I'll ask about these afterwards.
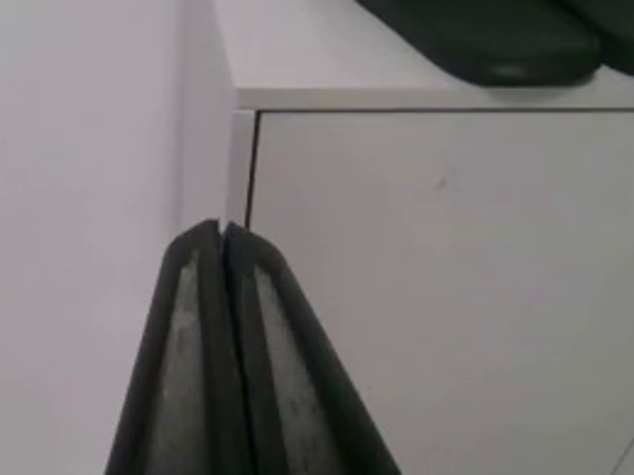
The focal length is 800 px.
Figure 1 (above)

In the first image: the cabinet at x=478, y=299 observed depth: 14.9 inches
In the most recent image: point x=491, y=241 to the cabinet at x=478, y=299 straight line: 1.3 inches
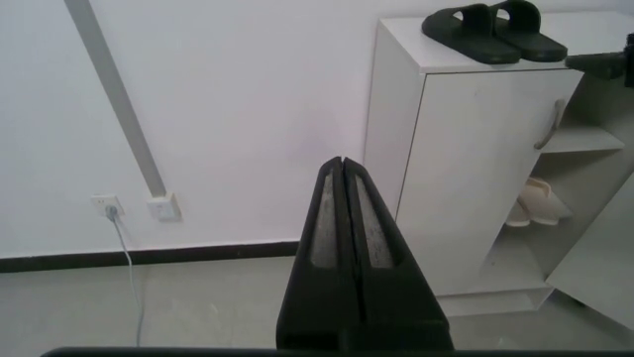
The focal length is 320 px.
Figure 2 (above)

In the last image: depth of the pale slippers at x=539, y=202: 29.6 inches
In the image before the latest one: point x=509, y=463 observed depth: 18.4 inches
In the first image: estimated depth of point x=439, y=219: 13.5 inches
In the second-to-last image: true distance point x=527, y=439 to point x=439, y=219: 6.9 inches
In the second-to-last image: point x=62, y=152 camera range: 22.5 inches
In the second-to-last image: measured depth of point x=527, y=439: 17.9 inches
